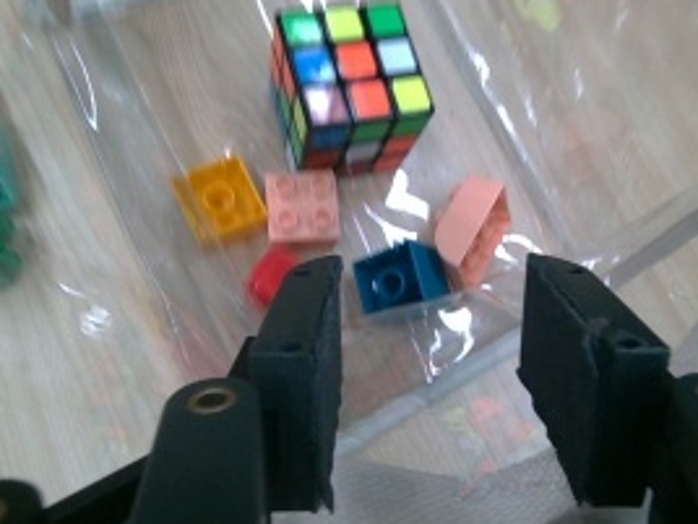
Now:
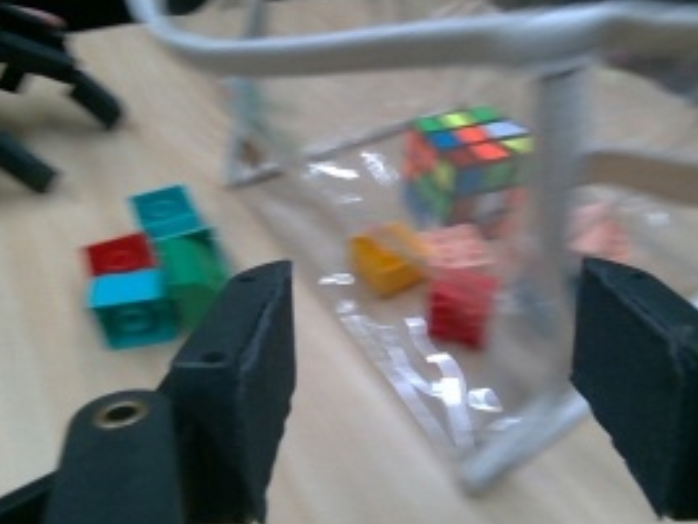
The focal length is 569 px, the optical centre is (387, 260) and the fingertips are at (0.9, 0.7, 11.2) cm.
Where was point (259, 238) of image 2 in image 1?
[71, 124]
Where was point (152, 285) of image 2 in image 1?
out of view
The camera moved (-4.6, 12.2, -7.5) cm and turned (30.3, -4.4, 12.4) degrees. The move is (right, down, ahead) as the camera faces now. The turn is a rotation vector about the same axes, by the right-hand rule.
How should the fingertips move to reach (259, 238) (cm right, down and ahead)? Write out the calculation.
Same point in image 1: (71, 124)
Lens distortion: small
Corrected for the turn = (71, 124) rotated by (-30.3, 4.4, -12.4) degrees = (125, 498)
Shift in y = 498 - 238 = 260 px
Pixels from centre = 498 - 260 = 238 px
Depth = (focal length * move down - pixels from centre * move ahead) / shift = (569 * 12.2 - 238 * (-7.5)) / 260 = (6941.8 - (-1785)) / 260 = 8726.8 / 260 = 33.6 cm
Right of the camera = (x - centre x) * depth / focal length = (259 - 387) * 33.6 / 569 = -7.6 cm
Down from the camera = (y - centre y) * depth / focal length = (238 - 260) * 33.6 / 569 = -1.3 cm
From the fingertips = (right, down, depth) - fingertips = (-7.6, -1.3, 33.6) - (0.9, 0.7, 11.2) = (-8.5, -2.0, 22.4) cm
If I closed now, would that point be between the fingertips? no
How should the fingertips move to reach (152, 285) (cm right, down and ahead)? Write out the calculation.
Same point in image 1: out of view, so can't triangulate
Depth by eye: about 26.0 cm
Right of the camera = (x - centre x) * depth / focal length = (152 - 387) * 26.0 / 569 = -10.7 cm
Down from the camera = (y - centre y) * depth / focal length = (285 - 260) * 26.0 / 569 = 1.1 cm
From the fingertips = (right, down, depth) - fingertips = (-10.7, 1.1, 26.0) - (0.9, 0.7, 11.2) = (-11.6, 0.4, 14.8) cm
If I closed now, would that point be between the fingertips? no
